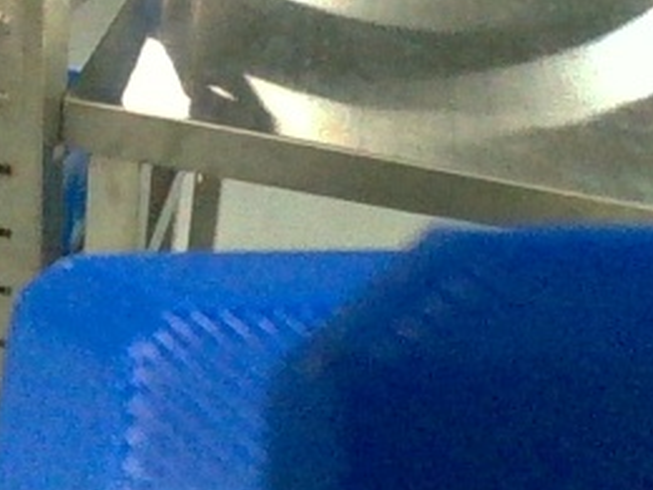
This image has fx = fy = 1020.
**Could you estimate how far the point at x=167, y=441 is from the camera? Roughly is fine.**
Approximately 9 centimetres.

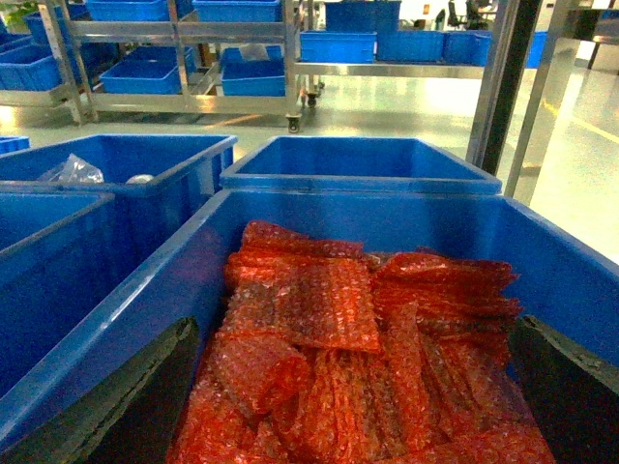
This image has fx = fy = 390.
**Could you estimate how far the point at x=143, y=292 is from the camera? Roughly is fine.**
Approximately 25 centimetres.

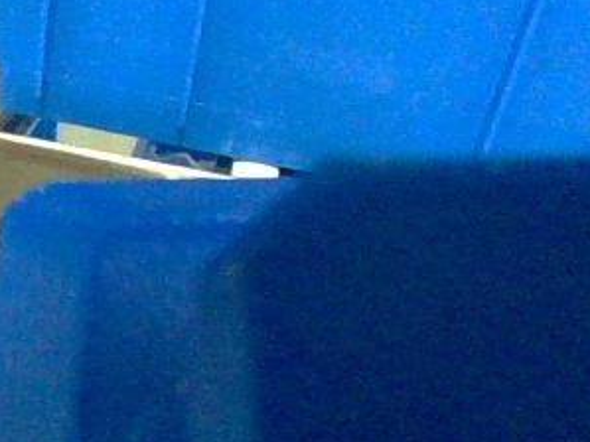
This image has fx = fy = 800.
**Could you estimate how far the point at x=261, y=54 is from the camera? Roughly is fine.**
Approximately 33 centimetres.

